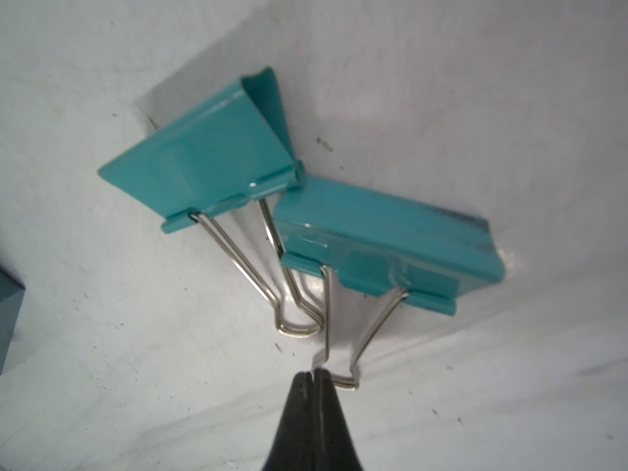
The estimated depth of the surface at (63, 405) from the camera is 220 millimetres.
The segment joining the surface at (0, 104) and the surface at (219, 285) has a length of 99 millimetres.
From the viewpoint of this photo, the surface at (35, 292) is 149 millimetres away.
